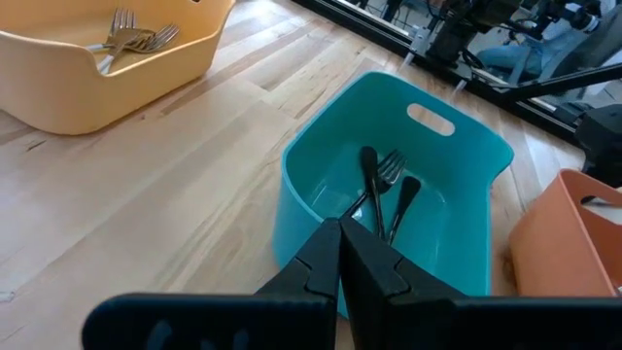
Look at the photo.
Operator: I'd like to know how much farther pixel (451, 63) is than the green bin near (457, 159) from where the camera is. Report lengths in cm.
Robot: 28.3 centimeters
Operator: As seen in the photo, which lies farther from the camera: pixel (368, 30) or pixel (587, 17)?
Robot: Pixel (587, 17)
Operator: In three-dimensional space, how far apart are the green bin near (457, 159) and pixel (451, 63)? Report lengths in cm.
Robot: 36.3 centimeters
Operator: Find the depth of pixel (472, 120). Report lengths in cm.
Robot: 27.8 centimeters
Operator: Range to pixel (483, 107)? Report lengths in cm.
Robot: 54.9 centimeters
Operator: How far back from the lens is pixel (497, 140)? Report lengths in cm.
Robot: 27.2 centimeters
Operator: Distance between pixel (181, 165) and pixel (472, 120) please
Report lengths in cm.
Robot: 24.8 centimeters
Operator: Let me know whether pixel (181, 165) is farther from the camera than 10 centimeters.
Robot: Yep
